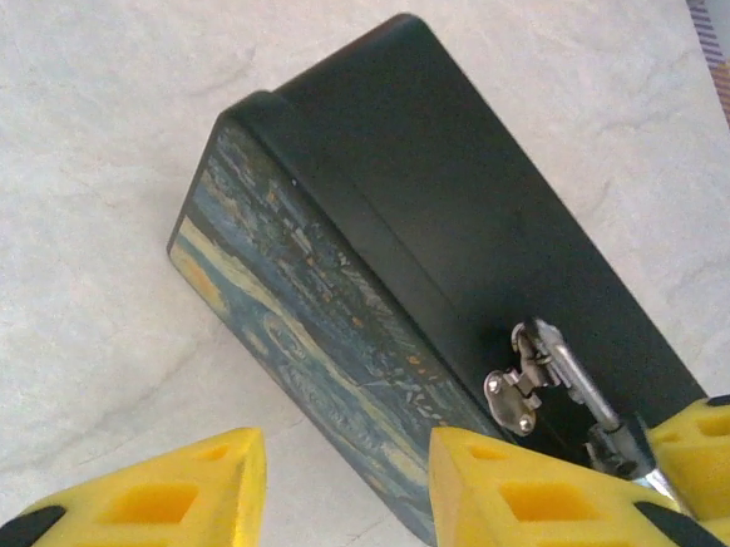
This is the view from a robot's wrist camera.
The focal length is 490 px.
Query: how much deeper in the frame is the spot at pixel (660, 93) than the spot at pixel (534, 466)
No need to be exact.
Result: About 48cm further away.
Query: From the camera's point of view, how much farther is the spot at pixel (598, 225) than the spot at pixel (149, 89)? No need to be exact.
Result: My estimate is 16cm.
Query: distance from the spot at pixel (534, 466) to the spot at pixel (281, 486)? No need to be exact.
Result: Straight line: 25cm.
